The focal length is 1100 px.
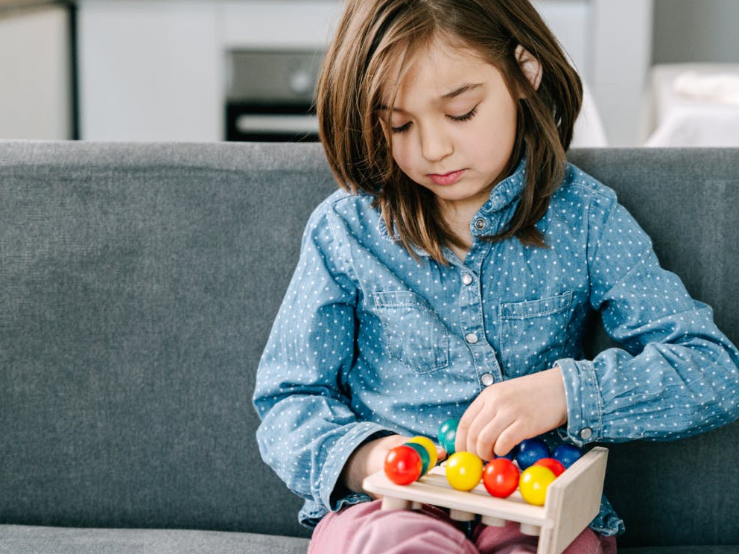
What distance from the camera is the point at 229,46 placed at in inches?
144

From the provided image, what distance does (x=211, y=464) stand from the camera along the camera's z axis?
51.2 inches

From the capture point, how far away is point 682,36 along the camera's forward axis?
4087mm

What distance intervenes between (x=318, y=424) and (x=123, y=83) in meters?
2.85

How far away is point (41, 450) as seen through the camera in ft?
4.33

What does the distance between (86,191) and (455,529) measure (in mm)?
606

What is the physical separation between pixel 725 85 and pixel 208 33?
198 centimetres

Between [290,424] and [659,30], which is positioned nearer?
[290,424]

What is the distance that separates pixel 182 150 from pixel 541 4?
2476 mm

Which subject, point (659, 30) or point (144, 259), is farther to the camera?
point (659, 30)

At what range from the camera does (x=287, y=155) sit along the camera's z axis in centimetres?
128

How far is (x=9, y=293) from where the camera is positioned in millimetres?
1311

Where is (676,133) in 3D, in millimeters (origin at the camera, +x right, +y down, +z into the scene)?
(554, -259, 1955)

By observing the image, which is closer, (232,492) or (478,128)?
(478,128)

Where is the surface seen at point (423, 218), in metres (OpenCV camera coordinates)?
(0.06, -0.06, 1.15)

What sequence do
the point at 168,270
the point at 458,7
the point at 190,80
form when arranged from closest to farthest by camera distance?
the point at 458,7 < the point at 168,270 < the point at 190,80

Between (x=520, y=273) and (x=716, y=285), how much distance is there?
250 millimetres

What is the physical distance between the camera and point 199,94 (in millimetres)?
3716

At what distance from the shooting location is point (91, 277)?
1.30 m

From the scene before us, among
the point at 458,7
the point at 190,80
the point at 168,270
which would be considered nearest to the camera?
the point at 458,7

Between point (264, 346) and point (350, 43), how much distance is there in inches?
15.1

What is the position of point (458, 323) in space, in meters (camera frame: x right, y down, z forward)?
(0.09, 0.05, 1.14)

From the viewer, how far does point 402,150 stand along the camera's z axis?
3.52 ft
